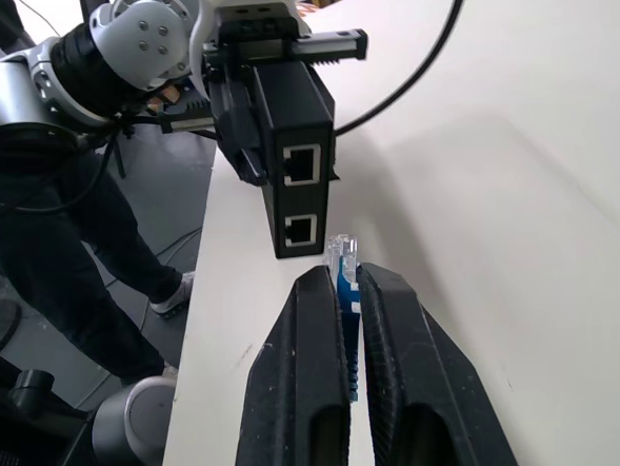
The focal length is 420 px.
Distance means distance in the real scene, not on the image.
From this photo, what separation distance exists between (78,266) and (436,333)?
0.879 meters

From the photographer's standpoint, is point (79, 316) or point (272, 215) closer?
point (272, 215)

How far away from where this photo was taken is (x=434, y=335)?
70mm

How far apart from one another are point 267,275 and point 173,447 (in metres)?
0.109

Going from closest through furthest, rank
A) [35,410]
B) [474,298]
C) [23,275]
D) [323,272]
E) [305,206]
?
[323,272] → [305,206] → [474,298] → [35,410] → [23,275]

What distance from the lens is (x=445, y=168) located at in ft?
0.907

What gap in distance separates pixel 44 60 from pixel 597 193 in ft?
1.069

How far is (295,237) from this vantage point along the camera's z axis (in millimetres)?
152

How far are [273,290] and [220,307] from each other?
0.036 metres

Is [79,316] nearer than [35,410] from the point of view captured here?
No

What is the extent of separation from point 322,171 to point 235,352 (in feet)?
0.450

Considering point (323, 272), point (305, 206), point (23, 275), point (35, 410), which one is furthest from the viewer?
point (23, 275)

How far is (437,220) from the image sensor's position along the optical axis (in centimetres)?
24.8

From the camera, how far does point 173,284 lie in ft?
3.883

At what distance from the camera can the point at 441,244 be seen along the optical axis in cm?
23.6

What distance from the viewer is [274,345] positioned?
0.071 metres

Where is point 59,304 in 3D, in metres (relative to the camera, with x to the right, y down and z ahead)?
(-0.493, 0.140, 0.799)

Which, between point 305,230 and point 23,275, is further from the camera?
point 23,275

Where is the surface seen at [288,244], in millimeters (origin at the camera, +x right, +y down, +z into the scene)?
(-8, 4, 153)

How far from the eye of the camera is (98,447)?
0.373 meters

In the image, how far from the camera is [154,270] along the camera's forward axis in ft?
3.646

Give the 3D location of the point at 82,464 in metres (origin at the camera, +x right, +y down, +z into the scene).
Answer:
(-0.227, 0.231, 0.402)

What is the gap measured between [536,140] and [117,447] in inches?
16.40
